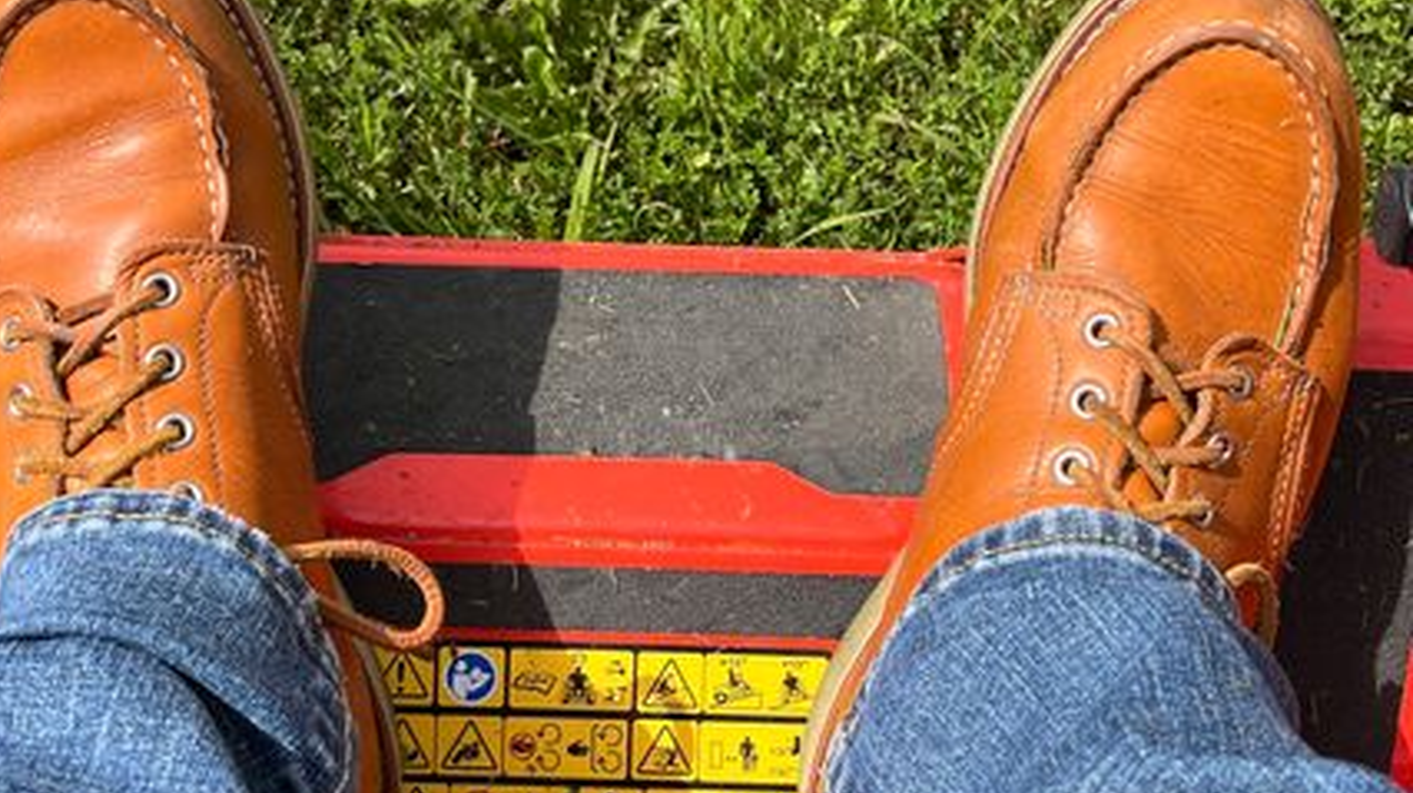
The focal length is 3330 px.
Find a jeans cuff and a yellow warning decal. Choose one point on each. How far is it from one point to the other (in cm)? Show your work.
Jeans cuff: at (187, 615), depth ≈ 86.8 cm
Yellow warning decal: at (602, 751), depth ≈ 95.3 cm
Offset across the image ≈ 11.9 cm
Depth offset = 95.3 − 86.8 = 8.5 cm
Straight-line distance = √(offset across the image² + depth offset²) = √(11.9² + 8.5²) = 14.6 cm
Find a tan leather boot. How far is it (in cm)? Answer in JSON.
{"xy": [131, 263], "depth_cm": 95.4}
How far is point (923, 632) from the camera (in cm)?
89.8
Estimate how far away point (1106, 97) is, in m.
1.000
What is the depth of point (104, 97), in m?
0.974
